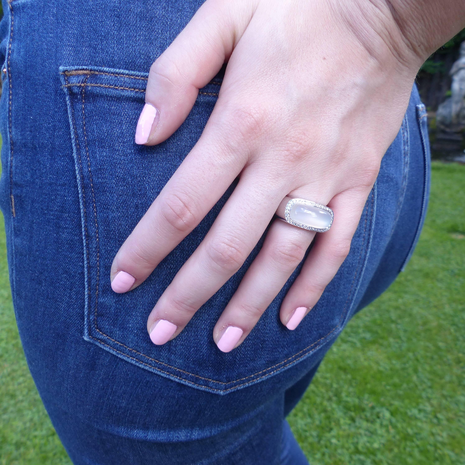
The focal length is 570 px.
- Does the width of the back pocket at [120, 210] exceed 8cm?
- yes
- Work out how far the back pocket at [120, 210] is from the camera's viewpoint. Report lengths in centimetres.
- ~24.5cm
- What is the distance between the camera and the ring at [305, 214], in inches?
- ~9.7in
